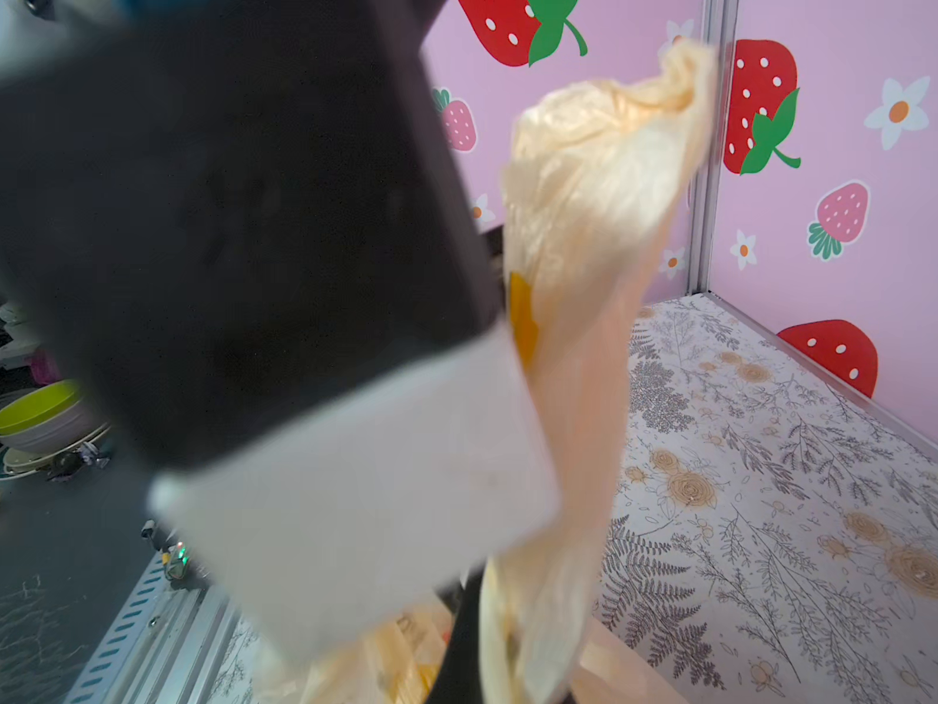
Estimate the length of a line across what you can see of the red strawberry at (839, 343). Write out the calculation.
True span ≈ 6.6 cm
Opposite edges: (823, 367), (852, 324)
Span in the image = √((852 - 823)² + (367 - 324)²) = 52 px
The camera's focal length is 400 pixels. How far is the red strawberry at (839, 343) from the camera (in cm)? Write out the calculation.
Distance = focal length · true span / span in the image = 400 · 6.6 / 52 = 50.8 cm
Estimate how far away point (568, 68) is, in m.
0.61
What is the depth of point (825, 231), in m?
0.52
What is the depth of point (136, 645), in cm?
37.5
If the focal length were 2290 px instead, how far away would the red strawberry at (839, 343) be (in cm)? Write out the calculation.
Distance = focal length · true span / span in the image = 2290 · 6.6 / 52 = 290.7 cm
